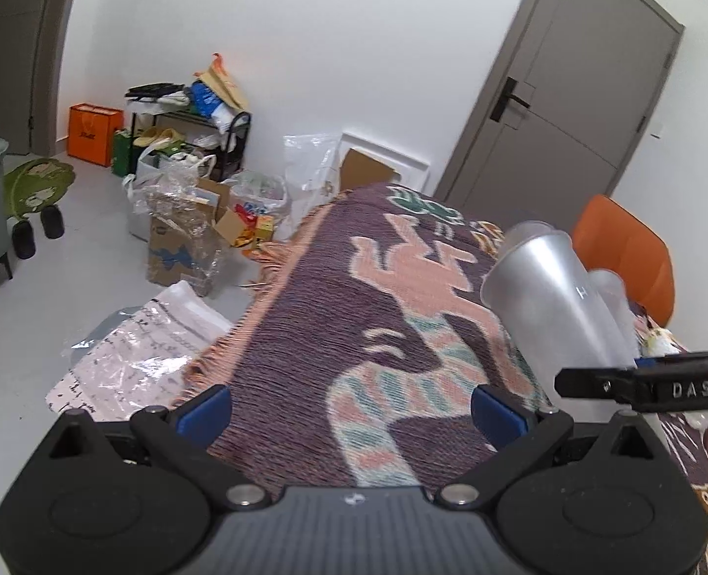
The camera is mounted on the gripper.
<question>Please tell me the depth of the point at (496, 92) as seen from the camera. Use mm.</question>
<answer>1387</answer>
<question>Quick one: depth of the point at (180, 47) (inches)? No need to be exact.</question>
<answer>57</answer>
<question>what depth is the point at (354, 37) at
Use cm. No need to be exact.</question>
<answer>137</answer>
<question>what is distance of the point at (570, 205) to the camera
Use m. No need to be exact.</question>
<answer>1.60</answer>
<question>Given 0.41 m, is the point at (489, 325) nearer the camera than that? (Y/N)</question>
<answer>Y</answer>
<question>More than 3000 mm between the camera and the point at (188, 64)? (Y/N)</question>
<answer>N</answer>
